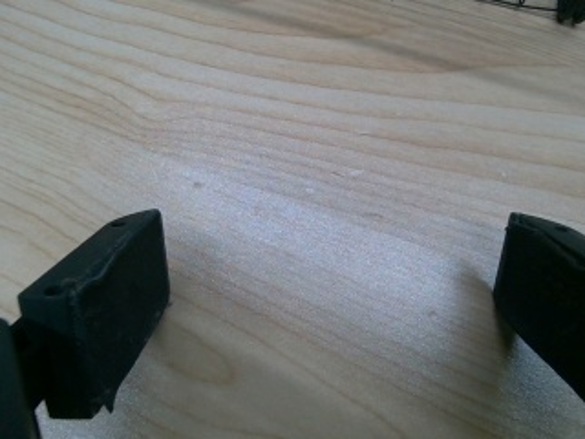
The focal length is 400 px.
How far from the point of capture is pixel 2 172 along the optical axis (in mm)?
118

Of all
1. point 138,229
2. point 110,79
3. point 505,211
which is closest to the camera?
point 138,229

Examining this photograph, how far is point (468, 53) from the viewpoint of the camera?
138mm

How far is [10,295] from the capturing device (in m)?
0.101

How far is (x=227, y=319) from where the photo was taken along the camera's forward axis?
0.098 meters

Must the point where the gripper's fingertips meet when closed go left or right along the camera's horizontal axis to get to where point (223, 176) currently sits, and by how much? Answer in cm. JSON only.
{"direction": "left", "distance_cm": 3.0}

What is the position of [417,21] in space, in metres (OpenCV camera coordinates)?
(0.046, -0.073, 0.145)

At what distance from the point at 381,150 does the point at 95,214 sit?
3.32 inches

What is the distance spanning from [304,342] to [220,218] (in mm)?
40

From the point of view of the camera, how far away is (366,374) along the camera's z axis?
3.62 inches

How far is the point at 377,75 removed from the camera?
0.437ft

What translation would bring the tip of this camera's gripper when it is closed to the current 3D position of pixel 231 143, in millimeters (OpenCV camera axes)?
(-29, -30, 9)

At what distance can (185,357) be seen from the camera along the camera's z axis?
9.4 cm

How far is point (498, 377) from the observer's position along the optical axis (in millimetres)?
91

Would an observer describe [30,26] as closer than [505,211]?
No

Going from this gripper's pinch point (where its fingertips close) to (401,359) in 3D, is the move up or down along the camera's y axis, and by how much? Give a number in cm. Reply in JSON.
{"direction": "down", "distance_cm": 2.7}

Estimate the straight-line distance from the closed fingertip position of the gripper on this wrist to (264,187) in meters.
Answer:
0.024

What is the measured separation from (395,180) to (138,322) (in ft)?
0.254

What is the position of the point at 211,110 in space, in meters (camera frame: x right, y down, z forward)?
(-0.026, -0.035, 0.127)

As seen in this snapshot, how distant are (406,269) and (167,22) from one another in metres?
0.122

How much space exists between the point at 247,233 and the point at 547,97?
0.107m

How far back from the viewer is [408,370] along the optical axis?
0.302ft

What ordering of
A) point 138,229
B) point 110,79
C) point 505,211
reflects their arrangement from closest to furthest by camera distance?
point 138,229 < point 505,211 < point 110,79

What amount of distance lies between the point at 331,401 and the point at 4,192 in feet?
0.350

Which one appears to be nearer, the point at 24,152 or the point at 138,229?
the point at 138,229

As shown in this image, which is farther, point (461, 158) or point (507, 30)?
point (507, 30)

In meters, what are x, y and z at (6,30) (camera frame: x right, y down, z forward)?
(-0.104, -0.069, 0.145)
